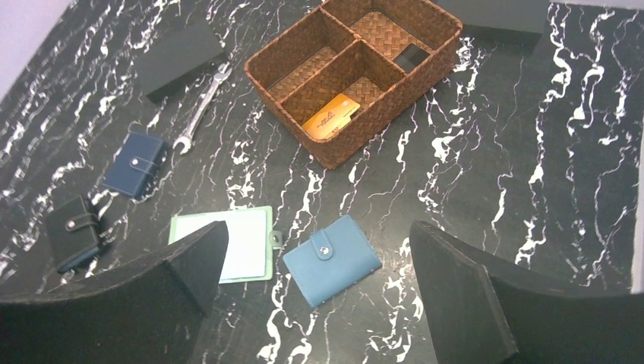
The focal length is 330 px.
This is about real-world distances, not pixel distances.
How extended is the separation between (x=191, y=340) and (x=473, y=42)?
1.859 feet

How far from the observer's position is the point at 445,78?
0.502m

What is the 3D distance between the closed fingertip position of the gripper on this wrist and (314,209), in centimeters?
31.9

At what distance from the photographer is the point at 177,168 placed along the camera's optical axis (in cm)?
53.5

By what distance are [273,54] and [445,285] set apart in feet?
1.560

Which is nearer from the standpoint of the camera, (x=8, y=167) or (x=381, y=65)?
(x=381, y=65)

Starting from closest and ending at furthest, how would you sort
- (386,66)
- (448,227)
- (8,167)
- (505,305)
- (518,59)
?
1. (505,305)
2. (448,227)
3. (386,66)
4. (518,59)
5. (8,167)

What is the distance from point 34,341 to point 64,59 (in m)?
0.850

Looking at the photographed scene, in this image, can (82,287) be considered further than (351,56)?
No

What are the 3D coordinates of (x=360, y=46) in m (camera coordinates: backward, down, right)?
(-0.472, -0.200, 0.054)

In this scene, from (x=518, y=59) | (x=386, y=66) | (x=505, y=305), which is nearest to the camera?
(x=505, y=305)

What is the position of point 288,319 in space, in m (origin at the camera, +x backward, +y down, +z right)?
(-0.423, 0.173, -0.043)

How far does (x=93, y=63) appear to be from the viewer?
662 millimetres

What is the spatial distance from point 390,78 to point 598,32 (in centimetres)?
32.1

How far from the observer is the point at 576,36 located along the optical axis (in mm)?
487

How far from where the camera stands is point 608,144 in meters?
0.425

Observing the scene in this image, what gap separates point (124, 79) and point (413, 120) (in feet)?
1.797

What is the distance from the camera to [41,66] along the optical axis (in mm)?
688

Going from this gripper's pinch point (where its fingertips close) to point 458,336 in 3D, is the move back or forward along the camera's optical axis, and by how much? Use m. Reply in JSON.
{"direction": "back", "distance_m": 0.052}

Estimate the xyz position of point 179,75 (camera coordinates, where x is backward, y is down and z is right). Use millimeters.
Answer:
(-572, -192, -250)

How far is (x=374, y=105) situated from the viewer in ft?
1.391

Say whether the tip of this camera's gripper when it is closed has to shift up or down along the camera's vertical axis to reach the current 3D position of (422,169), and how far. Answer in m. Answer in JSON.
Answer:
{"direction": "up", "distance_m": 0.041}

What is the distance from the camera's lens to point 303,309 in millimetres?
424

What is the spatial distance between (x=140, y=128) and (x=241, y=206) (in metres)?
0.257

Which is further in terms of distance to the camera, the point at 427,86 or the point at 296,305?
the point at 427,86

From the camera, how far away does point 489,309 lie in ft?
0.259

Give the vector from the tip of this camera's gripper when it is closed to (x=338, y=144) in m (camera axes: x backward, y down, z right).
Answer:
(-0.285, -0.073, 0.023)
